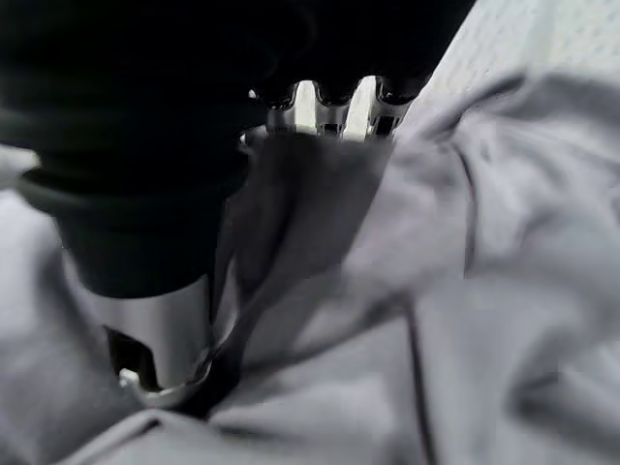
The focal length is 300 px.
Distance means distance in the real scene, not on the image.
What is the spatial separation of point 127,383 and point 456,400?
3.07 inches

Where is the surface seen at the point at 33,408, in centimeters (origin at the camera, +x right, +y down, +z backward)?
(-7.7, 4.8, -8.9)

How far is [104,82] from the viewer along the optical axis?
0.119ft

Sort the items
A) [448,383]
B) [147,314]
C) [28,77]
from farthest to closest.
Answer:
[448,383]
[147,314]
[28,77]

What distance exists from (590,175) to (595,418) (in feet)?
0.274

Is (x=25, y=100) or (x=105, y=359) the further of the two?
(x=105, y=359)

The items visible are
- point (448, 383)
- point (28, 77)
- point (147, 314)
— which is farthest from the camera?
point (448, 383)

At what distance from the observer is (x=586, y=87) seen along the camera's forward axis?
14.5cm

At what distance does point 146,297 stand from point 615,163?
0.165 m

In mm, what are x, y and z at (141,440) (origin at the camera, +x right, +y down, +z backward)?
(-37, 47, -74)

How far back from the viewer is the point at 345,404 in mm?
77

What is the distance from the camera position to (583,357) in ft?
0.266

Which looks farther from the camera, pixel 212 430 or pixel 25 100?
pixel 212 430

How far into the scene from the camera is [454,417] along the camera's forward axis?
0.076 m

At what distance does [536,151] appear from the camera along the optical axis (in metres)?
0.119

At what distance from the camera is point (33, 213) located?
10.9 cm

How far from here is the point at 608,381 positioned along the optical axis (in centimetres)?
7.8

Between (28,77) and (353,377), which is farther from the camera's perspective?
(353,377)

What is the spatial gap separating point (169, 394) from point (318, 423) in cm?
3.6

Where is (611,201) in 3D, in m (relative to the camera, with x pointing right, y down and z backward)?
(0.107, -0.015, -0.102)

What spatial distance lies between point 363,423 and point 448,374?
0.026m

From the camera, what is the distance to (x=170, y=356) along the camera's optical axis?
2.45 inches
